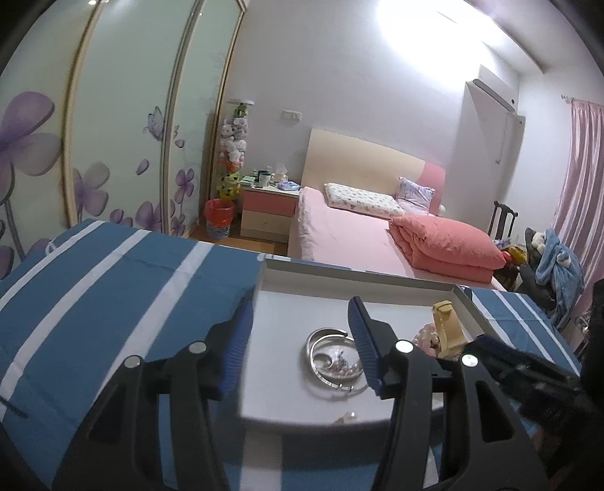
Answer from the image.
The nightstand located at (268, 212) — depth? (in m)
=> 1.93 m.
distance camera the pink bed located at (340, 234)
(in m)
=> 1.35 m.
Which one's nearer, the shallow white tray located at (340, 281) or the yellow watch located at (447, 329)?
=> The yellow watch.
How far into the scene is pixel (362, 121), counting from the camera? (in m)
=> 1.91 m.
